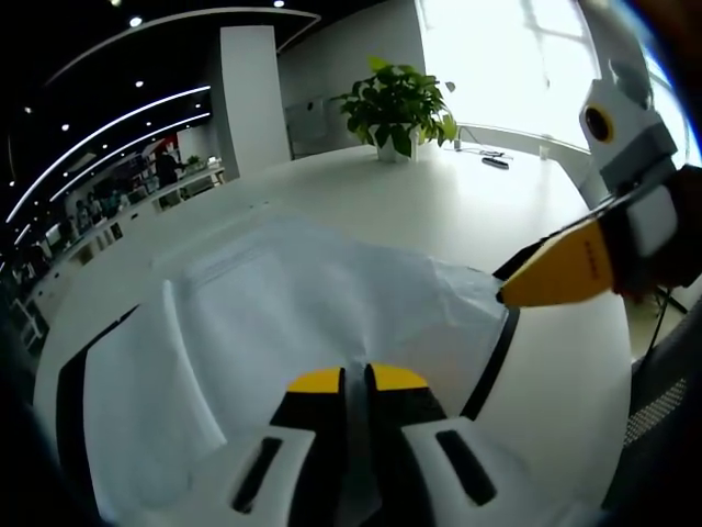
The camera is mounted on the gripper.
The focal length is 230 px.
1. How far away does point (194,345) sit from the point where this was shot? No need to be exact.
Approx. 14 cm.
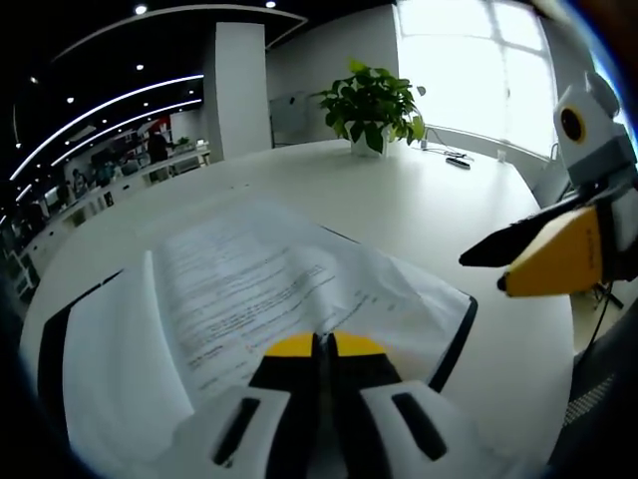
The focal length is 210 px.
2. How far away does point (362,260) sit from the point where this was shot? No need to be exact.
Approx. 18 cm.
